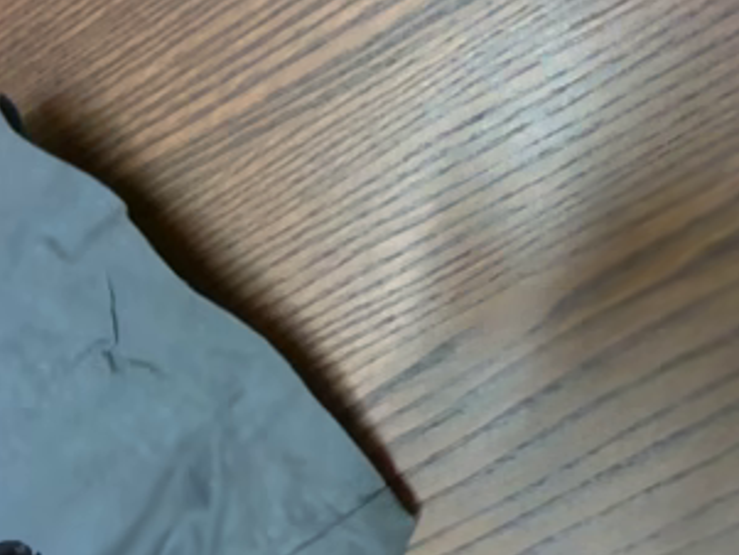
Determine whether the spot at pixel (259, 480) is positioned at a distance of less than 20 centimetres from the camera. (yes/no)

no

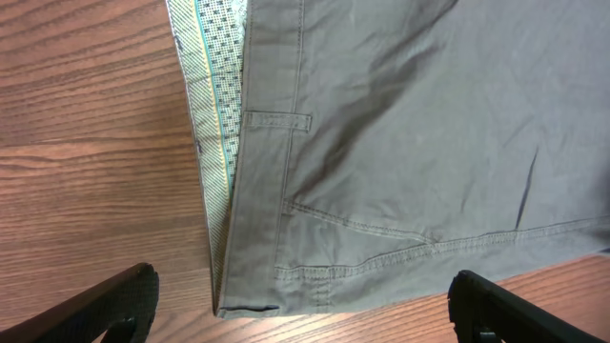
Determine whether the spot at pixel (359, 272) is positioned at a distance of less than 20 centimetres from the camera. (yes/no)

no

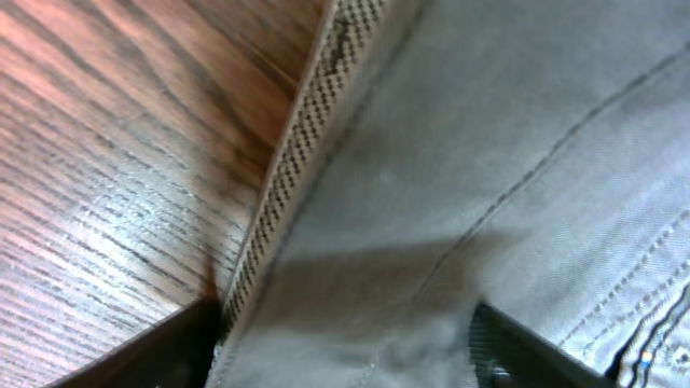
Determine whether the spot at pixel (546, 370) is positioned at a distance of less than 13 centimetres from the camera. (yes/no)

yes

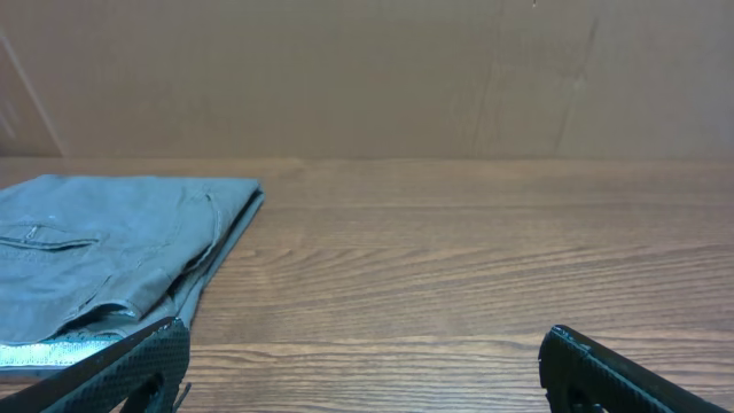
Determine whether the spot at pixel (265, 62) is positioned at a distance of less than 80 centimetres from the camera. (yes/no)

yes

